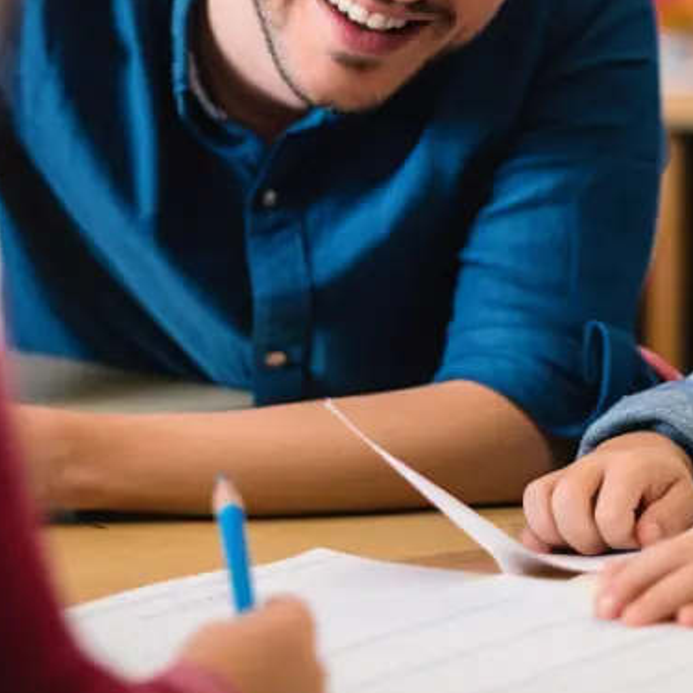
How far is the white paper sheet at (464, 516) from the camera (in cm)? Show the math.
Opposite edges: (325, 401), (619, 560)
Real span ≈ 15.2 cm
Apparent span = √((619 − 325)² + (560 − 401)²) = 334 px
Focal length ≈ 2070 px
Distance = focal length × real span / apparent span = 2070 × 15.2 / 334 = 94.2 cm
